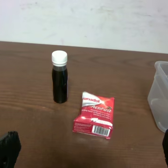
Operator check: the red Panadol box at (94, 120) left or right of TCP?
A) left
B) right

B)

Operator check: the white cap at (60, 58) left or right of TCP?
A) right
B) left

B)

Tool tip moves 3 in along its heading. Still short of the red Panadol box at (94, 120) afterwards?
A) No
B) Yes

B)

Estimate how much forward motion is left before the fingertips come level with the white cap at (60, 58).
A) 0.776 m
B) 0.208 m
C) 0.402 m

B)

